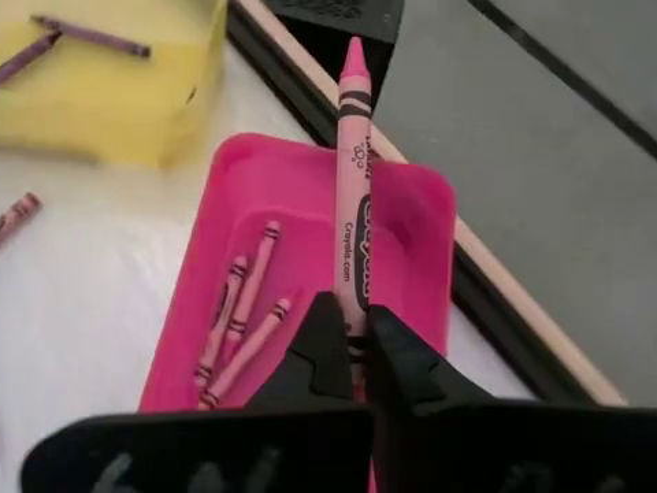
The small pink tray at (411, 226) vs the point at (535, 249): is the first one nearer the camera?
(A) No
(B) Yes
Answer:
(B) Yes
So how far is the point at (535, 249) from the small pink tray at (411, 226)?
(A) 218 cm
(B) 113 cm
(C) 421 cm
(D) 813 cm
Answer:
(B) 113 cm
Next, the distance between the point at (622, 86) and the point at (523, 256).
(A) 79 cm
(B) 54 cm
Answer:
(A) 79 cm
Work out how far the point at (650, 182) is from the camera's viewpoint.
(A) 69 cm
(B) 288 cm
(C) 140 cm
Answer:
(C) 140 cm
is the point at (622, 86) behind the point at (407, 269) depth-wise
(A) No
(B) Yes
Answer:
(B) Yes
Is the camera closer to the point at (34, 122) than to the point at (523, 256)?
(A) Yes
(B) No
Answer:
(A) Yes
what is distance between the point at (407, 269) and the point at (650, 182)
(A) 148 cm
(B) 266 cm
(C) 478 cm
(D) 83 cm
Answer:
(A) 148 cm
